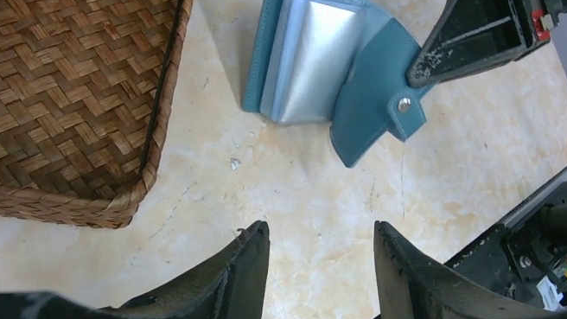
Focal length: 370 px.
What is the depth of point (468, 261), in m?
0.392
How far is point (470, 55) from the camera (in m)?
0.266
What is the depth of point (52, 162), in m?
0.219
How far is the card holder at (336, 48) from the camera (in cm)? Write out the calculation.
Actual span: about 13.4 cm
Edges: (258, 29), (424, 120)
Apparent span = sqrt((424 - 258)^2 + (120 - 29)^2) = 189 px
Depth = focal length * actual span / apparent span = 370 * 13.4 / 189 = 26.2 cm
